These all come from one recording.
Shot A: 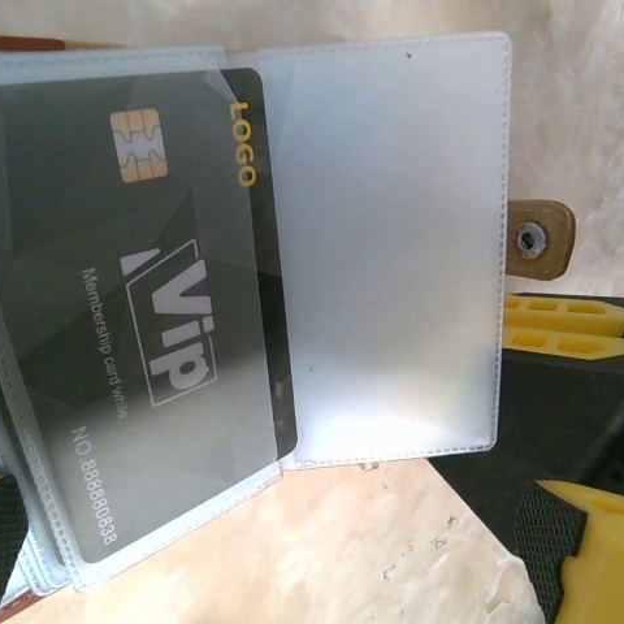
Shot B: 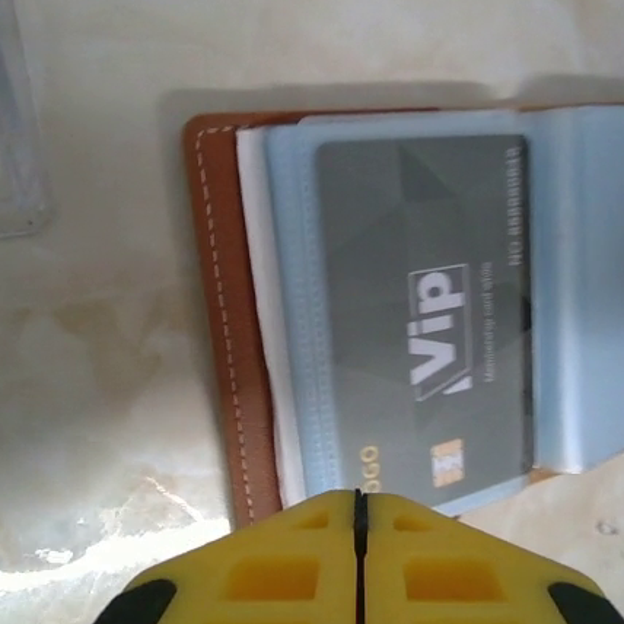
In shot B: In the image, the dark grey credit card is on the right.
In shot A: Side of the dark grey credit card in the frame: left.
